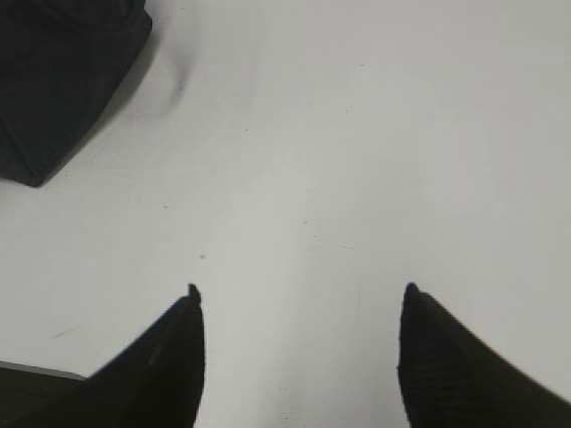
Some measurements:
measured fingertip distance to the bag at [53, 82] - 36.0cm.
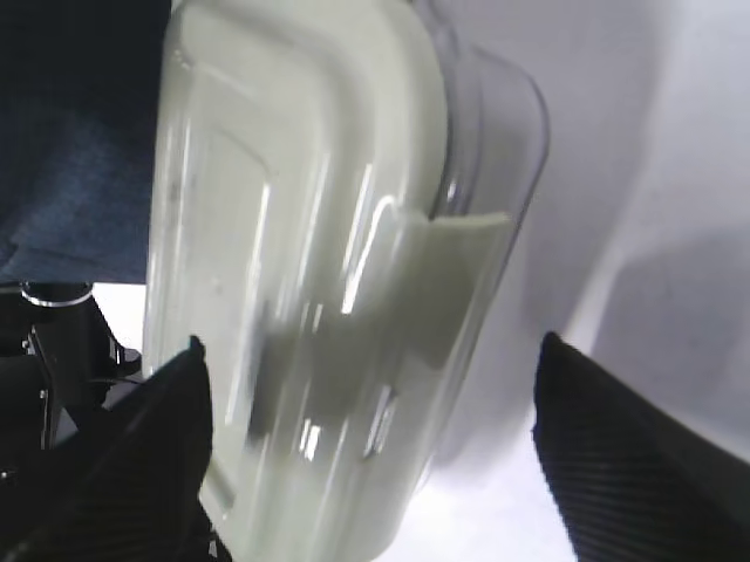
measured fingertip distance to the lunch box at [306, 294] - 2.6cm.
